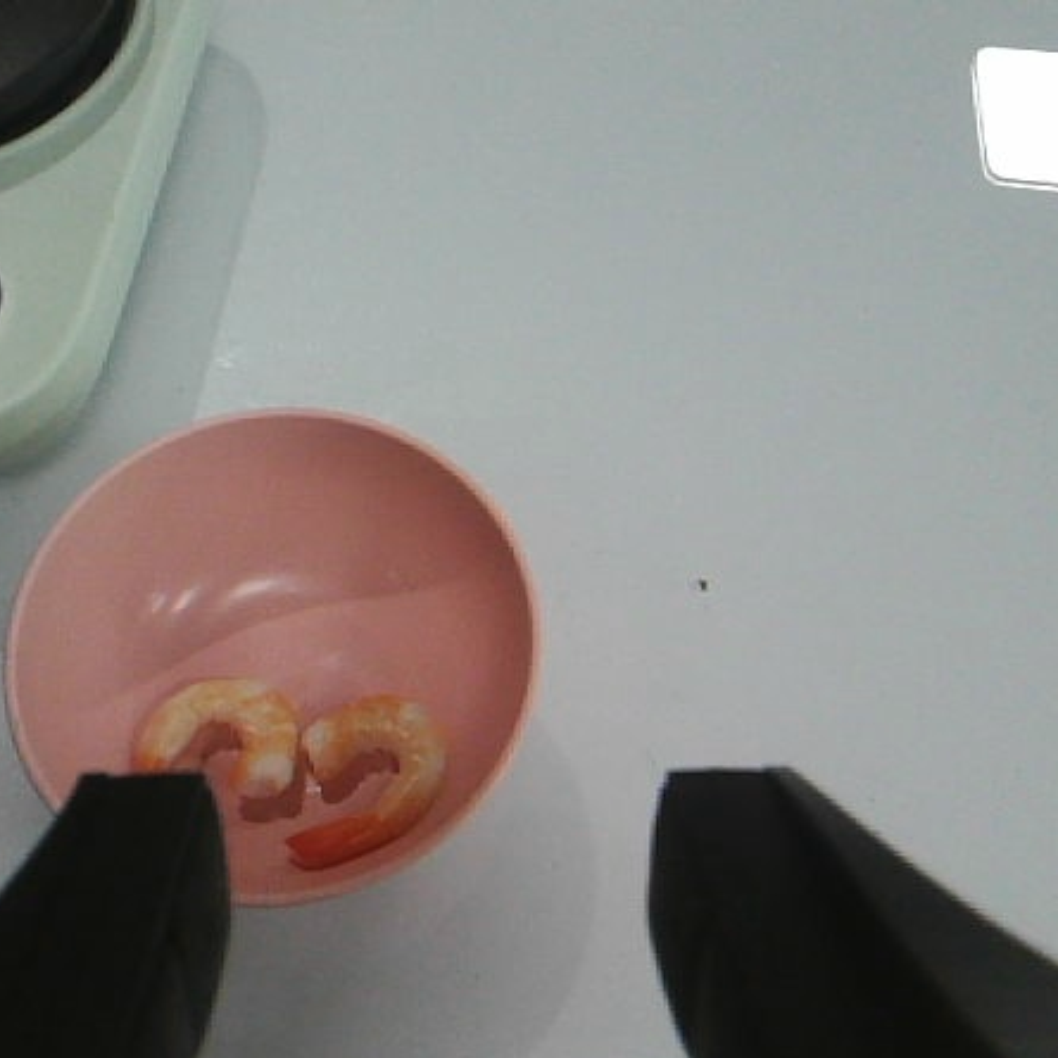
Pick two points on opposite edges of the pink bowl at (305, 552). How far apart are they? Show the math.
Physical size ≈ 13.3 cm
Opposite edges: (54, 529), (505, 764)
Size in the image = √((505 − 54)² + (764 − 529)²) = 509 px
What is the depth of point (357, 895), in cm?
32.6
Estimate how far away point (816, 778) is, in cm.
34.2
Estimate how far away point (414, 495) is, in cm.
33.3
